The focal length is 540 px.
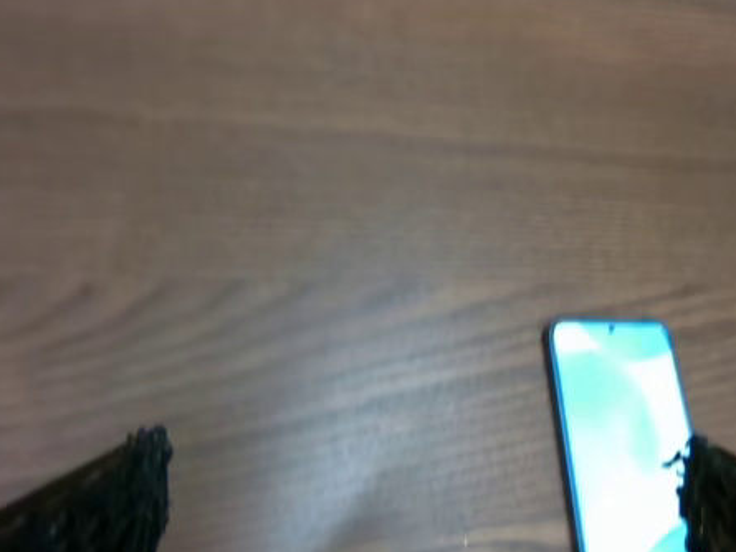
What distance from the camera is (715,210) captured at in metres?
0.337

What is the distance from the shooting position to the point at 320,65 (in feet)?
1.053

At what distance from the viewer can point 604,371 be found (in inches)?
10.62

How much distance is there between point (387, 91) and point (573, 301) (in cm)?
16.5

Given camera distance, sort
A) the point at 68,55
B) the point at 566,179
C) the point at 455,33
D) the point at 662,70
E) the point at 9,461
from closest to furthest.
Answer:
the point at 9,461, the point at 68,55, the point at 566,179, the point at 455,33, the point at 662,70

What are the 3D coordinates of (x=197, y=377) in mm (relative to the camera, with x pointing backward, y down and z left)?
(-245, 45, 74)

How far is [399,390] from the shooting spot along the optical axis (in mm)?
257

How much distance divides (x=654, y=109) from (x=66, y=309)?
37.6cm

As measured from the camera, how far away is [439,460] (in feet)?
0.814

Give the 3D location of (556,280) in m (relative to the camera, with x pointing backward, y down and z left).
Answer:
(-0.296, 0.002, -0.107)

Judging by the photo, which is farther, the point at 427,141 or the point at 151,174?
the point at 427,141

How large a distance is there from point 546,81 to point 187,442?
0.304 metres

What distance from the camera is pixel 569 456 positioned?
252mm

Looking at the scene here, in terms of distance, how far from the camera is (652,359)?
10.88 inches

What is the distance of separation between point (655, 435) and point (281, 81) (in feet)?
0.918

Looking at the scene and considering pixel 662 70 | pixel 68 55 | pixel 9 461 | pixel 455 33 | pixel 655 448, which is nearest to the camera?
pixel 9 461

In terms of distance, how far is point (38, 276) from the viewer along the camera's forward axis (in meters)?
0.250

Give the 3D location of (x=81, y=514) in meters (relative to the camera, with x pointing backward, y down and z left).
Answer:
(-0.077, 0.032, 0.038)

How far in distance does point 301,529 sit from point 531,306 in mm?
158

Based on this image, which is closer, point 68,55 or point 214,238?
point 214,238

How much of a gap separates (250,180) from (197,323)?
79 mm

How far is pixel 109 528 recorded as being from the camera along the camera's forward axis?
8.3 cm

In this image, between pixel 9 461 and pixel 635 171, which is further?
pixel 635 171
